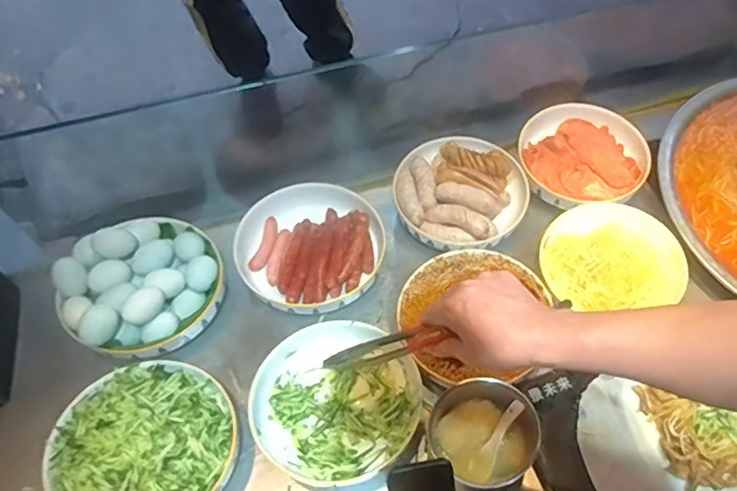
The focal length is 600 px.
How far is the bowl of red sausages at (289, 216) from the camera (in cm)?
94.9
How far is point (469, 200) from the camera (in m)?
0.964
